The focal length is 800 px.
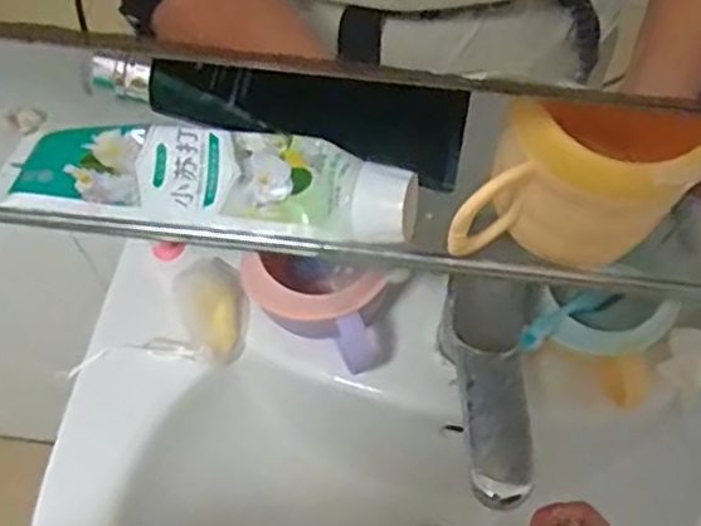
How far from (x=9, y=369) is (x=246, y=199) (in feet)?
4.865

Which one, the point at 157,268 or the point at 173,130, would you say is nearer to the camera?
the point at 173,130

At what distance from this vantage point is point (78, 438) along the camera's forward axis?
51.7 cm

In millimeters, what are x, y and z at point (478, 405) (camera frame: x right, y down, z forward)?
(73, 81, 451)

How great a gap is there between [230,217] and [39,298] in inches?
56.30

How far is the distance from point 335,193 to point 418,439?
33.2 cm

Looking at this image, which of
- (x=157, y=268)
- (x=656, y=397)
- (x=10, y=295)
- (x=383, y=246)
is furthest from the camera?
(x=10, y=295)

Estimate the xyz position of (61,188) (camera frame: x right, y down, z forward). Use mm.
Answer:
(-125, -32, 353)

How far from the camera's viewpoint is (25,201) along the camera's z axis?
0.347 metres

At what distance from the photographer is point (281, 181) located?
0.355m

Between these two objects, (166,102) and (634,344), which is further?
(634,344)

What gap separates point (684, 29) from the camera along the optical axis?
0.461 m

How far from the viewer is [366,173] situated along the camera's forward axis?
33.3cm

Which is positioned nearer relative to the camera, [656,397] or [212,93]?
[212,93]

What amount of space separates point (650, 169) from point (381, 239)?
11.9 cm

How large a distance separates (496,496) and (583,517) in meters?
0.068

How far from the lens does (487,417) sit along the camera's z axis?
44.7cm

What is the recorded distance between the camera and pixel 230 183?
35.8 centimetres

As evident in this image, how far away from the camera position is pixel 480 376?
45.8 cm

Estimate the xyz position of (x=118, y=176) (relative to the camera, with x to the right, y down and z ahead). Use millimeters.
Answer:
(-102, -38, 359)

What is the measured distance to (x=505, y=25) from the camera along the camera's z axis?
0.588 m

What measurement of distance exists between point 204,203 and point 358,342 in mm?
177

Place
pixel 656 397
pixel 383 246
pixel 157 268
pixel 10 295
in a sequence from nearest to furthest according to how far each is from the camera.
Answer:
pixel 383 246
pixel 656 397
pixel 157 268
pixel 10 295
